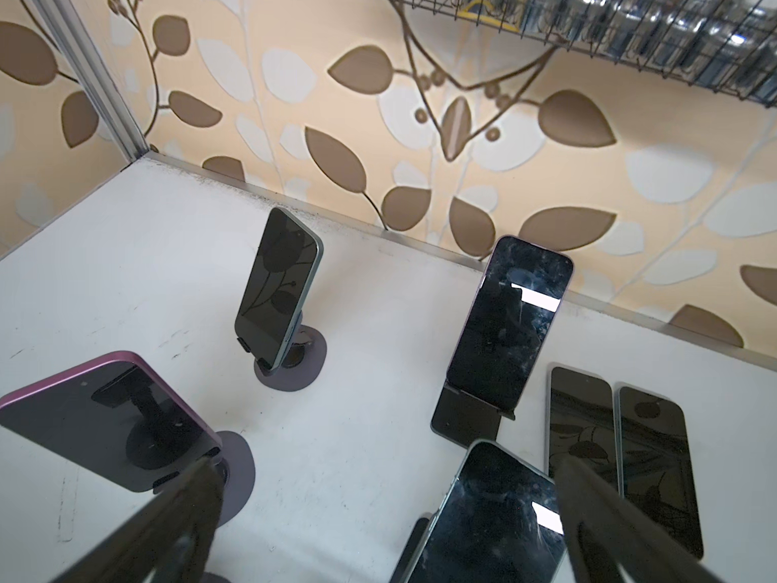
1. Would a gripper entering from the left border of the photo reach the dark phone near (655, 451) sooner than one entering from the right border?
No.
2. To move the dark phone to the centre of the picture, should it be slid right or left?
Left.
